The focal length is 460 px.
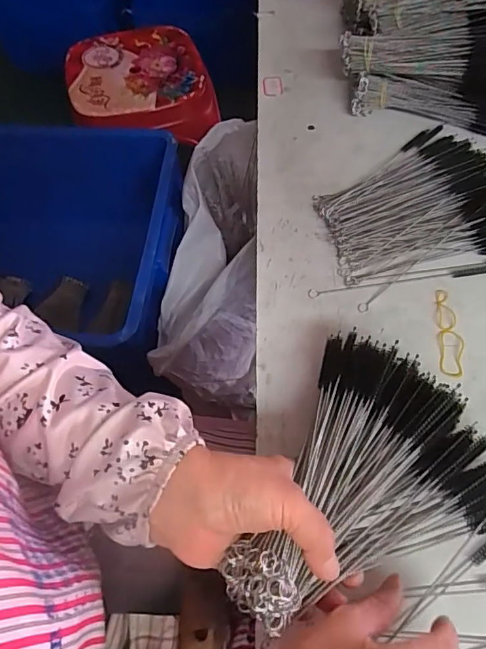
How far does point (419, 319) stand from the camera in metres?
0.42

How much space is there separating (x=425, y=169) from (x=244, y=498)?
0.40m

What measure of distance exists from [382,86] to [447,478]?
45.0 centimetres

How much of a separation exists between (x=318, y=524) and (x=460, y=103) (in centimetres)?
48.0

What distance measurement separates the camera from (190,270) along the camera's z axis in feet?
2.51

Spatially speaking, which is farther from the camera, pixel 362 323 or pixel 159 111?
pixel 159 111

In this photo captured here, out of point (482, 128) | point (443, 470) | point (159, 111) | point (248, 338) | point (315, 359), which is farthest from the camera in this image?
point (159, 111)

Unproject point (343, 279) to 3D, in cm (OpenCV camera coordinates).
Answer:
(10.3, -4.5, 45.4)

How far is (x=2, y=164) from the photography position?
3.076ft

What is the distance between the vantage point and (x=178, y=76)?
946mm

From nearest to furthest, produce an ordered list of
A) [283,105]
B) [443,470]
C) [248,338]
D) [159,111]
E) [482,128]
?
[443,470] < [482,128] < [283,105] < [248,338] < [159,111]

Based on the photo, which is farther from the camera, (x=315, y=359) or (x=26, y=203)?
(x=26, y=203)

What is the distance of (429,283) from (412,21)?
316mm

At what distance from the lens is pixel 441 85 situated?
0.50 m

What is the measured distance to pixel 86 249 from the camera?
102.1cm

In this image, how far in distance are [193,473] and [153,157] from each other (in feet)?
2.38

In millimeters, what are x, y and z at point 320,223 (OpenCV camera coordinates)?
(86, -109, 487)

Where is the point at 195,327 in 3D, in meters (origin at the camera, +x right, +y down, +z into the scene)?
(-0.063, 0.003, 0.682)

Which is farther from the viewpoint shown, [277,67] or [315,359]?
[277,67]

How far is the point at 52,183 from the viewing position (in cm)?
95.1

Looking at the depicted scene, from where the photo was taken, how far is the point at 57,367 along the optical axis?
0.30 m

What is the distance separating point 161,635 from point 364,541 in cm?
15.9

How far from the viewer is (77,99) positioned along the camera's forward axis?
0.93 meters
